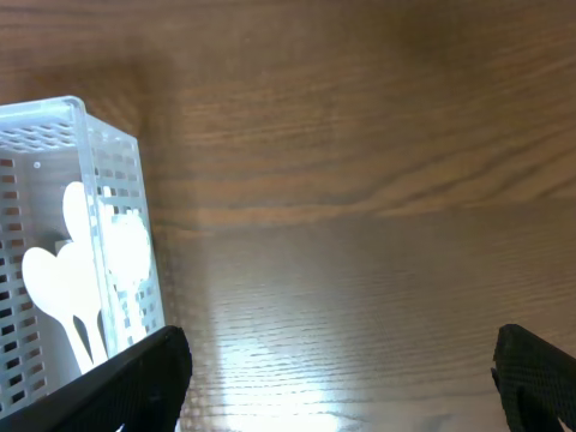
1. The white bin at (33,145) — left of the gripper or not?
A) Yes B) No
A) Yes
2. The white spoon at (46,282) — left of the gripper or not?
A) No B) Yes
B) Yes
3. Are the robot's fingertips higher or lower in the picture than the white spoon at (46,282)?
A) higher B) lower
B) lower
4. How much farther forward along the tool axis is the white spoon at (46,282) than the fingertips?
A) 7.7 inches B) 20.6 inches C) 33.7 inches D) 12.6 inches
A) 7.7 inches
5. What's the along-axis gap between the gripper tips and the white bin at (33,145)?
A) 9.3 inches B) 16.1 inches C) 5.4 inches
A) 9.3 inches
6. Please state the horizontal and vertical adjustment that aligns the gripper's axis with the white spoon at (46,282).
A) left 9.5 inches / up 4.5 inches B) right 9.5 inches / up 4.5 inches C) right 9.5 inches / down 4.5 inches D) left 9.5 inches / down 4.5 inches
D) left 9.5 inches / down 4.5 inches
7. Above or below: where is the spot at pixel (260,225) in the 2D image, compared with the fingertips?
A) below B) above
B) above
